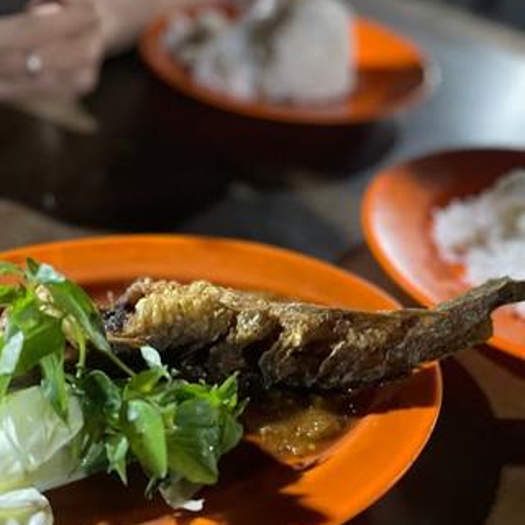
The segment joining the plate of white rice at pixel <287, 59> and the green vegetable garnish at pixel <105, 391> has a length of 457 millimeters.
The segment joining the green basil leaf at pixel <196, 442> and the second orange plate at pixel <366, 104> has a length of 476 millimeters.
The segment joining point <155, 442> and point <186, 146> has a length of 402 millimeters.
The segment joining point <397, 128> and point <138, 253> has a length of 336 millimeters.
From the lens, point <138, 253> is about 798 millimeters away.
The camera is separated from the green basil leaf at pixel <196, 442> by 652 millimeters.
